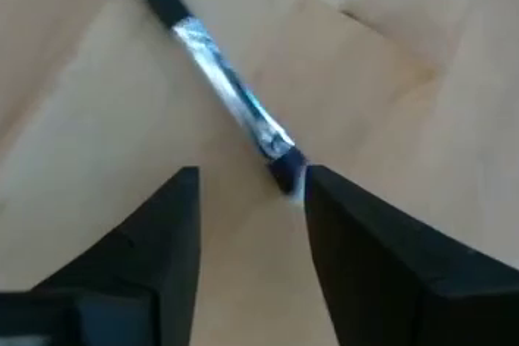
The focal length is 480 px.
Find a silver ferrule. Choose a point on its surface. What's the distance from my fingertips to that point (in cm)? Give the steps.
Where the fingertips would meet: pixel (261, 190), depth ≈ 10.9 cm
Silver ferrule: pixel (271, 140), depth ≈ 12.0 cm
Forward = object depth - fingertip depth = 12.0 - 10.9 = 1.1 cm
Right of the fingertips ≈ 0.4 cm
Down from the fingertips ≈ -1.1 cm
Straight-line distance = √(forward² + right² + down²) = √(1.1² + 0.4² + (-1.1)²) = 1.6 cm
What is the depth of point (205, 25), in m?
0.12
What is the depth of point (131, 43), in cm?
12.2
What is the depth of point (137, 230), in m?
0.07
